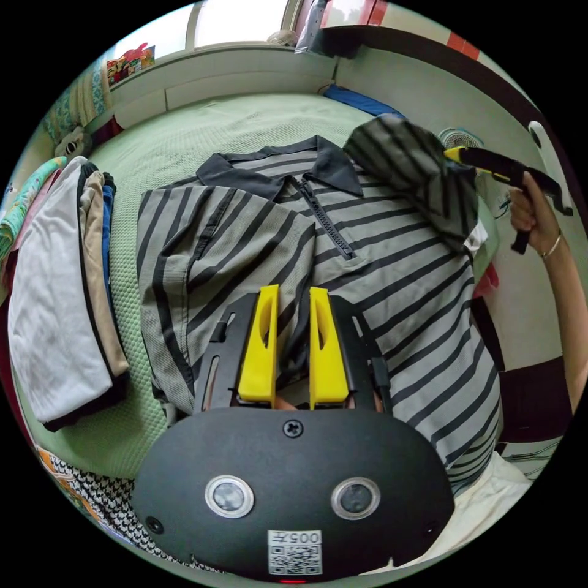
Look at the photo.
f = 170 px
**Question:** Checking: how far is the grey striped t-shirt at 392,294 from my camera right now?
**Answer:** 17.5 centimeters

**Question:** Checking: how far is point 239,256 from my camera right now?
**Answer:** 16.2 centimeters

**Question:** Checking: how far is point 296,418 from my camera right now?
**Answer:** 4.9 centimeters

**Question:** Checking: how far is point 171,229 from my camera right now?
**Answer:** 15.7 centimeters

